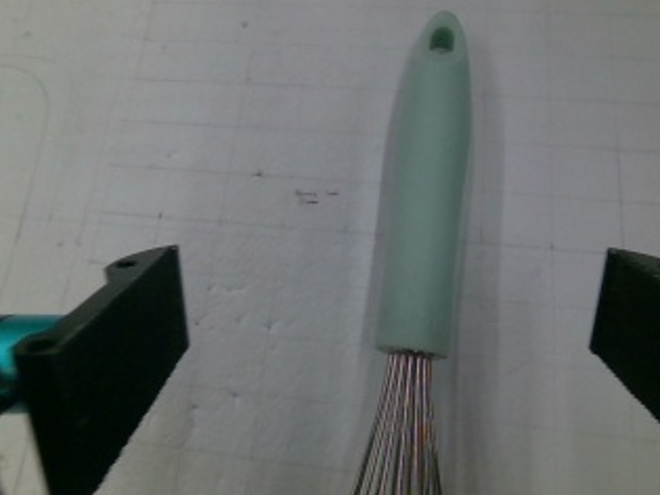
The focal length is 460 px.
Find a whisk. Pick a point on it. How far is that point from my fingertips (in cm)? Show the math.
Where the fingertips would meet: pixel (382, 273), depth ≈ 11.4 cm
Whisk: pixel (430, 133), depth ≈ 15.2 cm
Forward = object depth − fingertip depth = 15.2 − 11.4 = 3.8 cm
Right of the fingertips ≈ 1.9 cm
Down from the fingertips ≈ -4.4 cm
Straight-line distance = √(forward² + right² + down²) = √(3.8² + 1.9² + (-4.4)²) = 6.1 cm
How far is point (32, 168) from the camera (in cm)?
18.2
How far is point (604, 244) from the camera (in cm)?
15.7
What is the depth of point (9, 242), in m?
0.175
